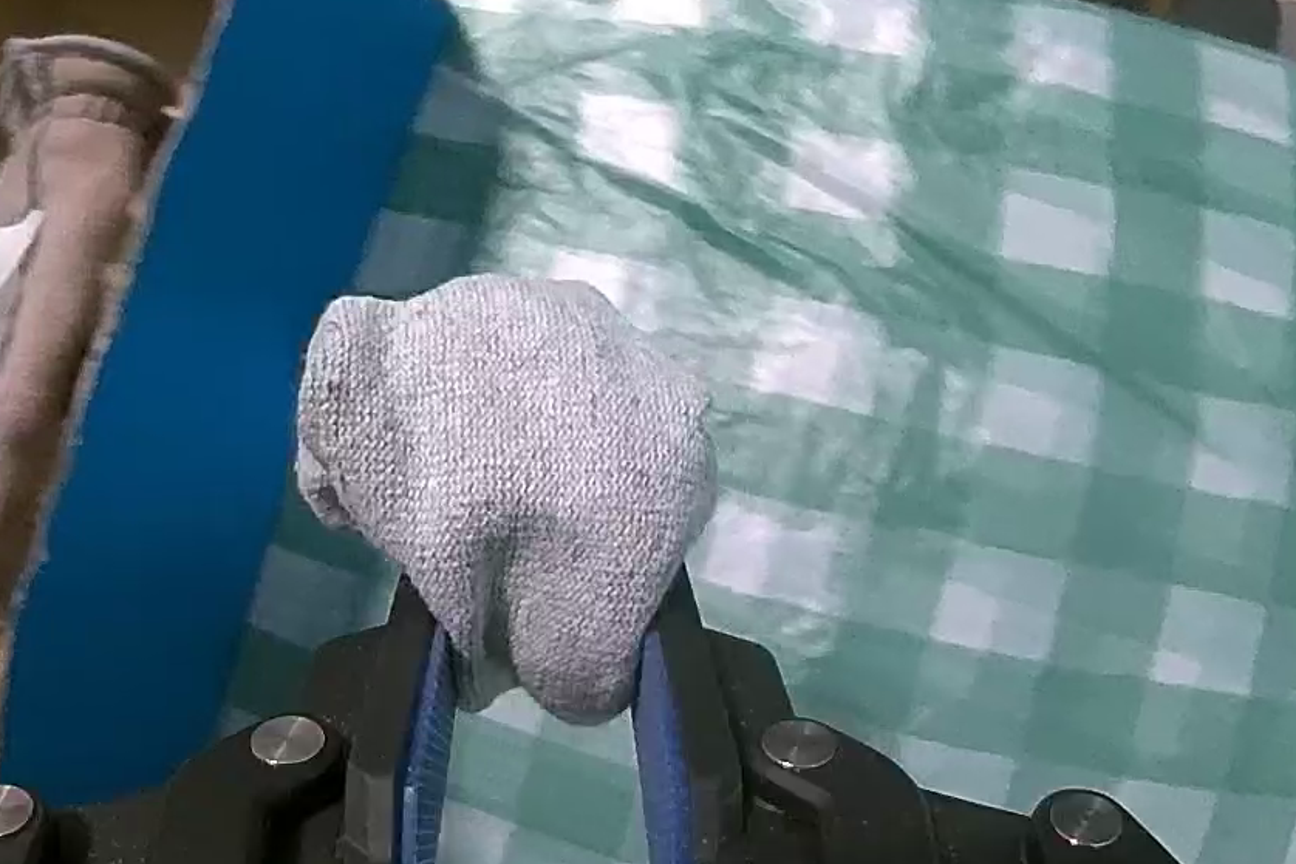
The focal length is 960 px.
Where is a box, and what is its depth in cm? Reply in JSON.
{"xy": [214, 316], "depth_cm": 24.6}
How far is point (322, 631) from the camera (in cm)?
29.4
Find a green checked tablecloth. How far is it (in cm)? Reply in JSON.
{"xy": [1126, 331], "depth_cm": 24.7}
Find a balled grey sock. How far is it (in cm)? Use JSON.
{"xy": [523, 470], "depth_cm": 10.6}
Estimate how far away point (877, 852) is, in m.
0.062
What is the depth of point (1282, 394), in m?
0.227
